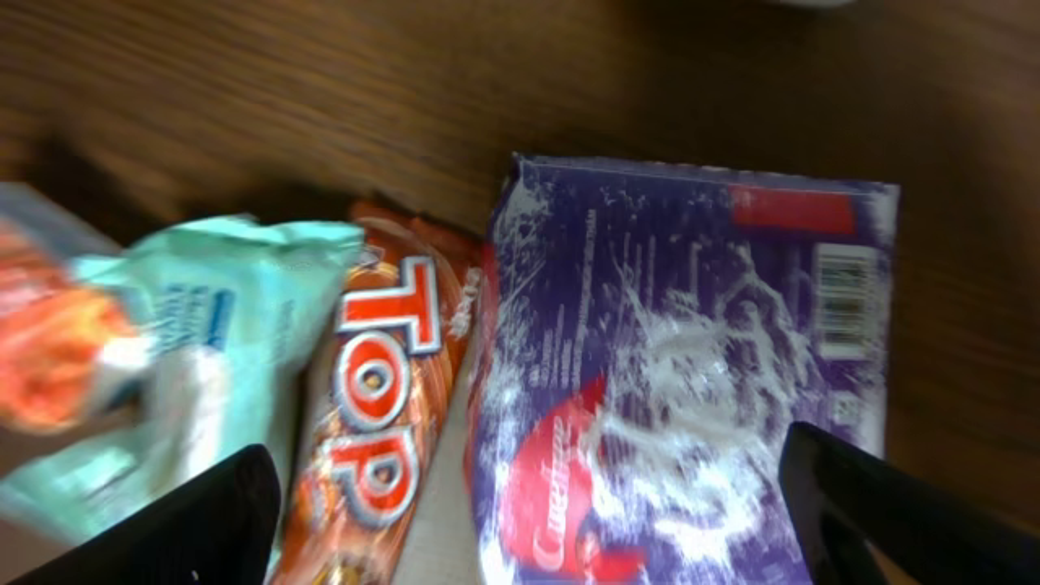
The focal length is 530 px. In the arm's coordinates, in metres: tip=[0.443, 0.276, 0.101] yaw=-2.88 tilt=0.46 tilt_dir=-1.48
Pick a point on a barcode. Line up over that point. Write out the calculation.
Barcode: pixel (847, 262)
Going straight down, the gripper lands at: (500, 422)
Gap right in the picture: about 0.100 m
Gap up in the picture: about 0.045 m
Picture right, in the arm's axes = (cos(yaw), sin(yaw)) = (cos(-2.88), sin(-2.88)) = (-0.966, -0.259)
Picture up, in the arm's axes = (-sin(yaw), cos(yaw)) = (0.259, -0.966)
Move = gap right * picture right + gap up * picture up = 0.100 * (-0.966, -0.259) + 0.045 * (0.259, -0.966) = (-0.085, -0.069) m
Goal = tip + move = (0.443, 0.276) + (-0.085, -0.069) = (0.358, 0.207) m
Length of the move = sqrt((-0.085)^2 + (-0.069)^2) = 0.109 m
Lined up before moving (within 0.02 m)? 0.109 >= 0.02, so no
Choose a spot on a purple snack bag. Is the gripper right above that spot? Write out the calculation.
Purple snack bag: pixel (684, 299)
Going straight down, the gripper lands at: (500, 422)
Gap right in the picture: about 0.051 m
Gap up in the picture: about 0.034 m
Picture right, in the arm's axes = (cos(yaw), sin(yaw)) = (cos(-2.88), sin(-2.88)) = (-0.966, -0.259)
Picture up, in the arm's axes = (-sin(yaw), cos(yaw)) = (0.259, -0.966)
Move = gap right * picture right + gap up * picture up = 0.051 * (-0.966, -0.259) + 0.034 * (0.259, -0.966) = (-0.040, -0.046) m
Goal = tip + move = (0.443, 0.276) + (-0.040, -0.046) = (0.403, 0.230) m
Length of the move = sqrt((-0.040)^2 + (-0.046)^2) = 0.061 m
Lined up (within 0.02 m)? 0.061 >= 0.02, so no
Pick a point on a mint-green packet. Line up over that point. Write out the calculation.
Mint-green packet: pixel (225, 283)
Going straight down, the gripper lands at: (500, 422)
Gap right in the picture: about -0.079 m
Gap up in the picture: about 0.039 m
Picture right, in the arm's axes = (cos(yaw), sin(yaw)) = (cos(-2.88), sin(-2.88)) = (-0.966, -0.259)
Picture up, in the arm's axes = (-sin(yaw), cos(yaw)) = (0.259, -0.966)
Move = gap right * picture right + gap up * picture up = -0.079 * (-0.966, -0.259) + 0.039 * (0.259, -0.966) = (0.086, -0.017) m
Goal = tip + move = (0.443, 0.276) + (0.086, -0.017) = (0.529, 0.259) m
Length of the move = sqrt(0.086^2 + (-0.017)^2) = 0.088 m
Lined up before moving (within 0.02 m)? 0.088 >= 0.02, so no
